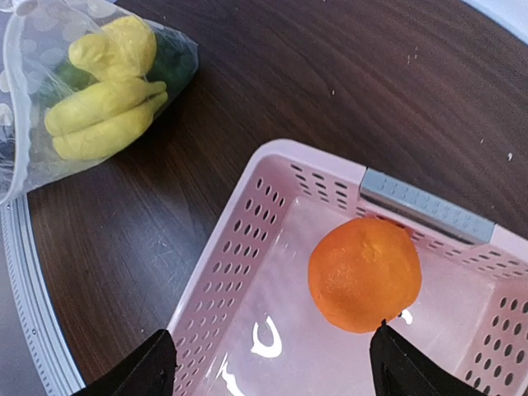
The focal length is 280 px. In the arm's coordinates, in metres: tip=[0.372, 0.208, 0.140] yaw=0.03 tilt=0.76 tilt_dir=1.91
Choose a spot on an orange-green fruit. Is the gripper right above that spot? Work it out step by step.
Orange-green fruit: at (364, 271)
Where the gripper would land: (316, 310)
Gap right in the picture ≈ 0.036 m
Gap up in the picture ≈ 0.027 m
Picture right, in the arm's axes = (cos(yaw), sin(yaw)) = (cos(0.03), sin(0.03)) = (1.000, 0.030)
Picture up, in the arm's axes = (-sin(yaw), cos(yaw)) = (-0.030, 1.000)
Move = gap right × picture right + gap up × picture up = 0.036 × (1.000, 0.030) + 0.027 × (-0.030, 1.000) = (0.035, 0.028) m
Goal = tip + move = (0.372, 0.208) + (0.035, 0.028) = (0.407, 0.236) m
Distance to move = √(0.035² + 0.028²) = 0.045 m
Lined up (within 0.02 m)? 0.045 ≥ 0.02, so no
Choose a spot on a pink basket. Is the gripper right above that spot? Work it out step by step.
Pink basket: at (248, 329)
Where the gripper would land: (316, 310)
Gap right in the picture ≈ -0.059 m
Gap up in the picture ≈ -0.018 m
Picture right, in the arm's axes = (cos(yaw), sin(yaw)) = (cos(0.03), sin(0.03)) = (1.000, 0.030)
Picture up, in the arm's axes = (-sin(yaw), cos(yaw)) = (-0.030, 1.000)
Move = gap right × picture right + gap up × picture up = -0.059 × (1.000, 0.030) + (-0.018) × (-0.030, 1.000) = (-0.058, -0.020) m
Goal = tip + move = (0.372, 0.208) + (-0.058, -0.020) = (0.314, 0.188) m
Distance to move = √((-0.058)² + (-0.020)²) = 0.061 m
Lined up (within 0.02 m)? 0.061 ≥ 0.02, so no
